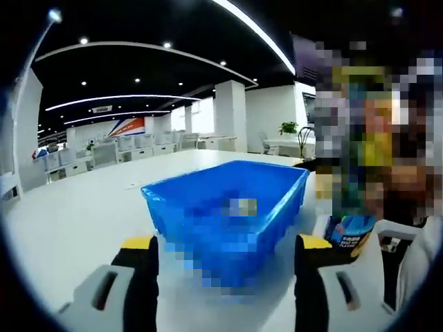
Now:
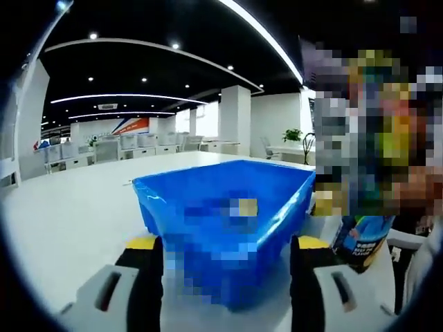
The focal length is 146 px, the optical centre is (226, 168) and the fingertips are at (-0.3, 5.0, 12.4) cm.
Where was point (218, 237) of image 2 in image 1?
[220, 234]
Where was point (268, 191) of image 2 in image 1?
[265, 189]
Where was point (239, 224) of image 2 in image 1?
[239, 221]
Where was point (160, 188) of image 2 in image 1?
[166, 193]
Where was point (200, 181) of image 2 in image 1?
[202, 183]
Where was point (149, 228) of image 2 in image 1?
[160, 230]
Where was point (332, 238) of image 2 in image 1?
[323, 232]
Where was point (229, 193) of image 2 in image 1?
[229, 193]
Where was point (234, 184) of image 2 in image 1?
[234, 184]
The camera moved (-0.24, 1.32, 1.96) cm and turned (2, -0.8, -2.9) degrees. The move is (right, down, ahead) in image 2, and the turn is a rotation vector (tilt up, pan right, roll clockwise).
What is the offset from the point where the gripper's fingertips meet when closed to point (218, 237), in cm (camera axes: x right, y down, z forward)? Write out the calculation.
Same point in image 1: (220, 234)
Lens distortion: small
With the camera's turn undone = (220, 234) rotated by (-2, 0.8, 2.9) degrees = (218, 240)
Shift in y = 240 - 237 = 3 px, too small to triangulate
Estimated depth: about 6.6 cm
Right of the camera: about -0.4 cm
Down from the camera: about 3.4 cm
Offset = (right, down, depth) - fingertips = (-0.4, 3.4, 6.6) - (-0.3, 5.0, 12.4) = (-0.1, -1.6, -5.8) cm
Between the fingers? no
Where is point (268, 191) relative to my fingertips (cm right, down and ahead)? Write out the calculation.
Same point in image 1: (265, 189)
Lens distortion: small
With the camera's turn undone = (265, 189) rotated by (-2, 0.8, 2.9) degrees = (266, 196)
Shift in y = 196 - 191 = 5 px, too small to triangulate
Estimated depth: about 27.3 cm
Right of the camera: about 8.1 cm
Down from the camera: about 4.4 cm
Offset = (right, down, depth) - fingertips = (8.1, 4.4, 27.3) - (-0.3, 5.0, 12.4) = (8.4, -0.6, 14.9) cm
Between the fingers? no
